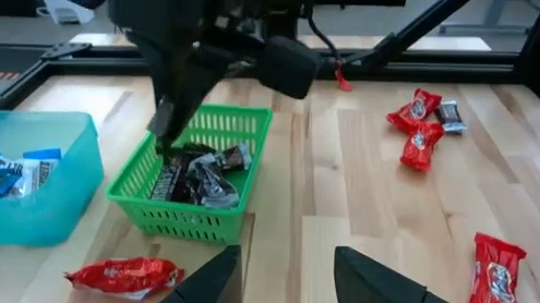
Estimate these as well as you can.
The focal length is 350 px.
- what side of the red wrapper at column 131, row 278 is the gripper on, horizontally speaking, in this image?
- right
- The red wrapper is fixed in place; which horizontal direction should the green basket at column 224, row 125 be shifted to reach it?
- left
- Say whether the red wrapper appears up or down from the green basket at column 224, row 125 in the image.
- down
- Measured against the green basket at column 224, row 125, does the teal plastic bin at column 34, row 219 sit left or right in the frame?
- left
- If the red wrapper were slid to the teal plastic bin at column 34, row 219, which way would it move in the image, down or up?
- up
